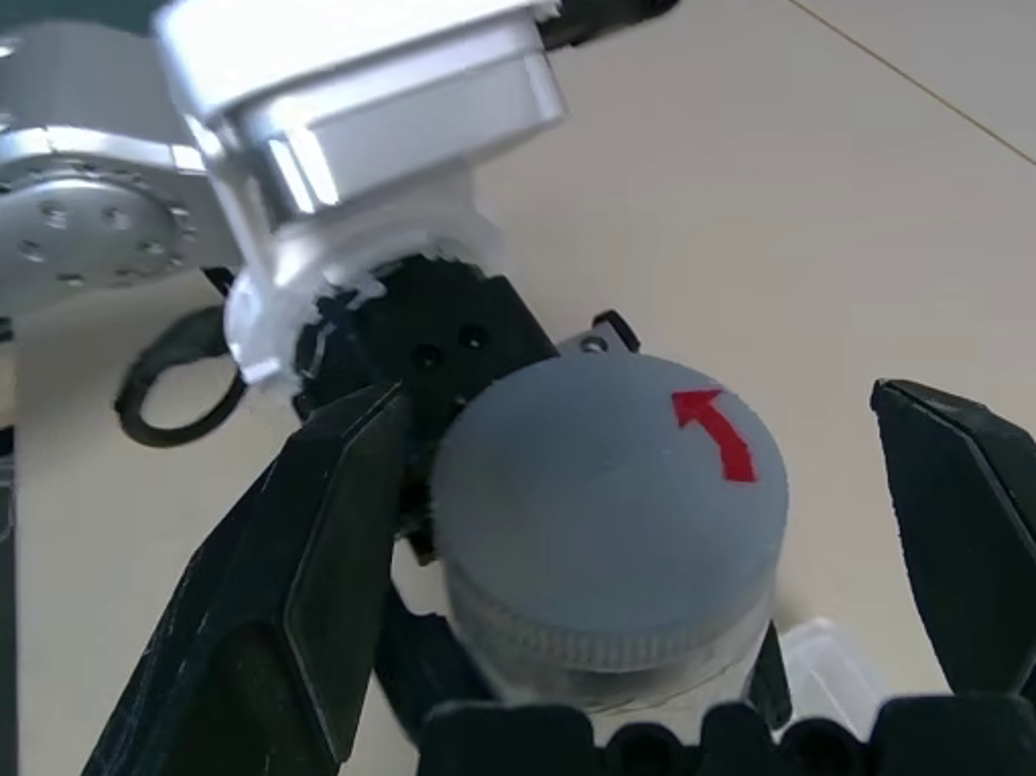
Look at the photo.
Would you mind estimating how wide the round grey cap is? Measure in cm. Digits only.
4.8
